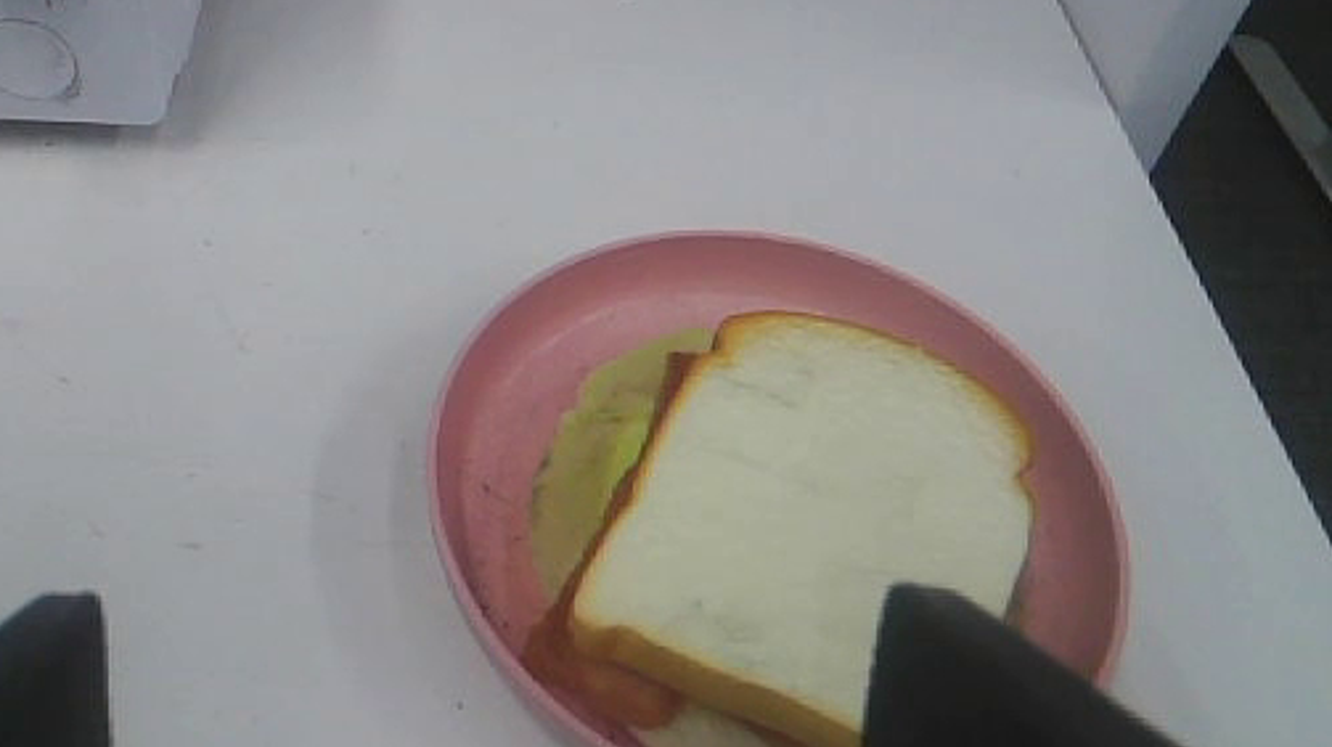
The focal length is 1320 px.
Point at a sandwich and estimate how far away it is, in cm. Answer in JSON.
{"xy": [745, 478], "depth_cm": 37.4}
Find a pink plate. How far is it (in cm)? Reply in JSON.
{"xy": [623, 298], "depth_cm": 46.1}
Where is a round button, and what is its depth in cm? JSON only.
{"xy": [27, 59], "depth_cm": 48.5}
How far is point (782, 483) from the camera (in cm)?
37.4
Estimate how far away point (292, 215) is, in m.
0.505
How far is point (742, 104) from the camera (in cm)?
56.3
